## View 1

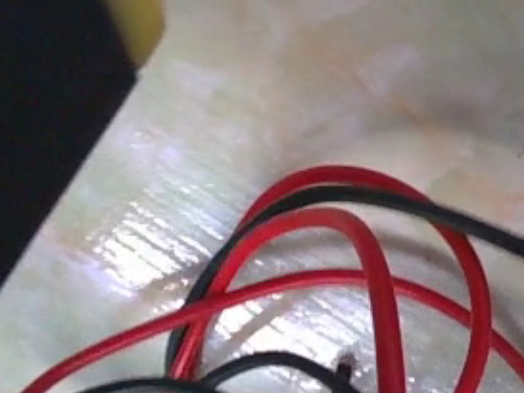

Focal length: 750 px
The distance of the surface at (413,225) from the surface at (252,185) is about 3 cm.
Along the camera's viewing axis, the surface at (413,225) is 15 cm out.
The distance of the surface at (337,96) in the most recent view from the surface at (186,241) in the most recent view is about 4 cm.
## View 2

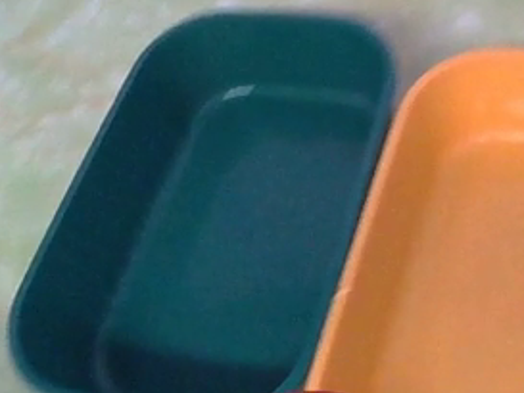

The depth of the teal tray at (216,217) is 46 cm.
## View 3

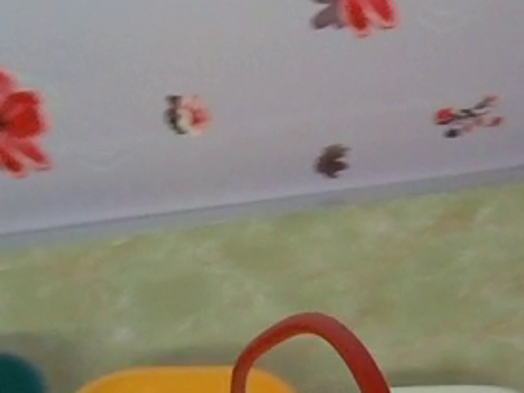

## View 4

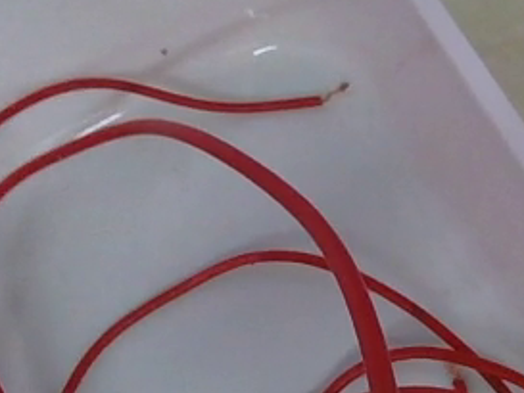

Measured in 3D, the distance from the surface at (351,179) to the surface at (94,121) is 8 cm.
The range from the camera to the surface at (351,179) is 22 cm.
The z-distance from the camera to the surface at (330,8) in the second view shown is 53 cm.
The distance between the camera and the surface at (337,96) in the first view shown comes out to 14 cm.
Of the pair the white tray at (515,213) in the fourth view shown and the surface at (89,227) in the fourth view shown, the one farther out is the surface at (89,227) in the fourth view shown.
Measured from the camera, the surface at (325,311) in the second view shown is 34 cm away.
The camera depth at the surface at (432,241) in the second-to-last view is 66 cm.
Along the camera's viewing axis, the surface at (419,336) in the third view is 59 cm out.
